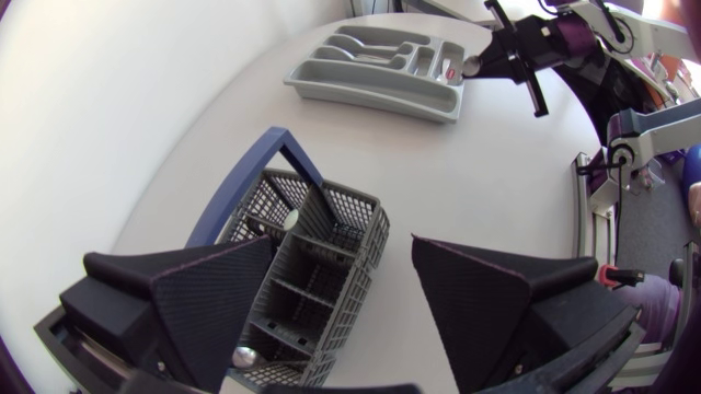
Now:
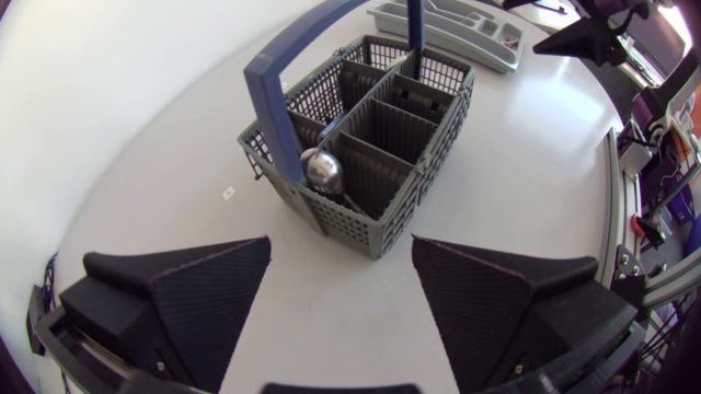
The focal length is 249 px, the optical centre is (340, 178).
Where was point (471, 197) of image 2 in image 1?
[404, 308]
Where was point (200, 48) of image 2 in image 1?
[138, 158]
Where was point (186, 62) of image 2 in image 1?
[130, 176]
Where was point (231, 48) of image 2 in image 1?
[167, 147]
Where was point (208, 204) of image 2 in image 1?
hidden
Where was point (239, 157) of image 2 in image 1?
hidden
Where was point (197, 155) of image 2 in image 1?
hidden
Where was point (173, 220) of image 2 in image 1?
hidden
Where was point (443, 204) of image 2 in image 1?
[375, 321]
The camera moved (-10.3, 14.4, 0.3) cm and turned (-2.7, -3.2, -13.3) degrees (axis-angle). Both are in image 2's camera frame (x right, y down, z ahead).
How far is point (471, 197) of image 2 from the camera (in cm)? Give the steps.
Same point in image 1: (404, 308)
Lens distortion: too large to triangulate
Estimated depth ≈ 27.5 cm
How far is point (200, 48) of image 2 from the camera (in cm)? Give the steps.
Same point in image 1: (138, 158)
Lens distortion: too large to triangulate
Estimated depth ≈ 49.3 cm
